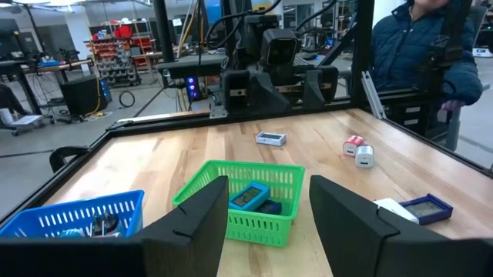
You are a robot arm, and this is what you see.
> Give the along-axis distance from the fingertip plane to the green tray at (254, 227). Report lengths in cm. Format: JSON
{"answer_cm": 13.5}
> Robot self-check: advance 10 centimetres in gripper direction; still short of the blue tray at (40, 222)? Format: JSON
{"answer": true}
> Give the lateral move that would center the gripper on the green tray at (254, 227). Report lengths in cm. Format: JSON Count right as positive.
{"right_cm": -0.4}
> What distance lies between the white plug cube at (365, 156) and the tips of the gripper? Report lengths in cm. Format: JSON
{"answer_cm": 37.3}
